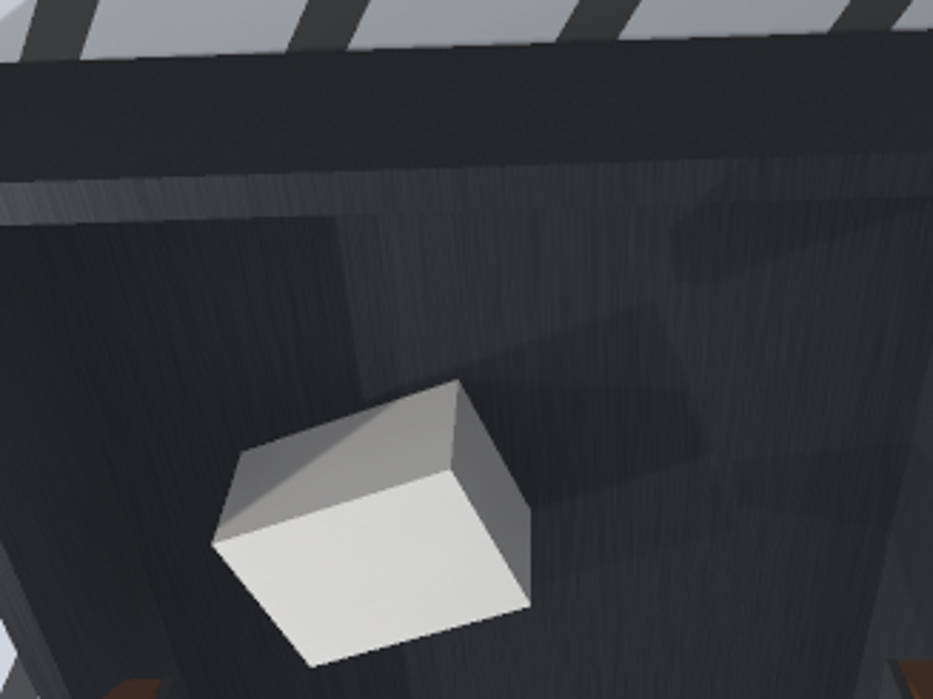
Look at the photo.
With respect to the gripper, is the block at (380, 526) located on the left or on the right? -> left
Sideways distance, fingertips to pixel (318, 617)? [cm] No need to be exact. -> left: 4 cm
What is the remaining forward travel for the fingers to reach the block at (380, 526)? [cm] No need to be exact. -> 3 cm
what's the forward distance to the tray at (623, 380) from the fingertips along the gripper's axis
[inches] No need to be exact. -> 2 in
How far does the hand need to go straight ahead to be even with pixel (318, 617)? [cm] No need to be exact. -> 3 cm
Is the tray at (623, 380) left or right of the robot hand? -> right
